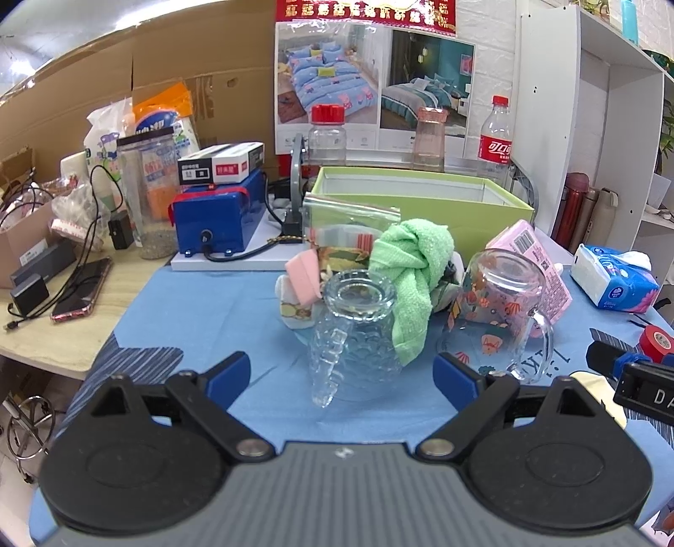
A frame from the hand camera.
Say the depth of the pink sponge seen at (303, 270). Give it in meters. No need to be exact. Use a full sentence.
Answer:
The pink sponge seen at (303, 270) has a depth from the camera of 0.26 meters.
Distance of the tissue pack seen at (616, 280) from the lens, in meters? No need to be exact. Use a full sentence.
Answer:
From the lens, the tissue pack seen at (616, 280) is about 0.31 meters away.
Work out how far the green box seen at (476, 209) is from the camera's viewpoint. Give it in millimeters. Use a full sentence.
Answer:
Relative to the camera, the green box seen at (476, 209) sits at a depth of 345 millimeters.
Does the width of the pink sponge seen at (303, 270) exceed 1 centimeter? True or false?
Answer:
true
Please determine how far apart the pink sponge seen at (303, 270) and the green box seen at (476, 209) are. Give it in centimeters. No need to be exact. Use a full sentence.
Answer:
The Euclidean distance from the pink sponge seen at (303, 270) to the green box seen at (476, 209) measures 22 centimeters.
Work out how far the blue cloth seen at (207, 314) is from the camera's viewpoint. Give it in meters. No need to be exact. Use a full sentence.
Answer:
Measured from the camera, the blue cloth seen at (207, 314) is 0.32 meters away.
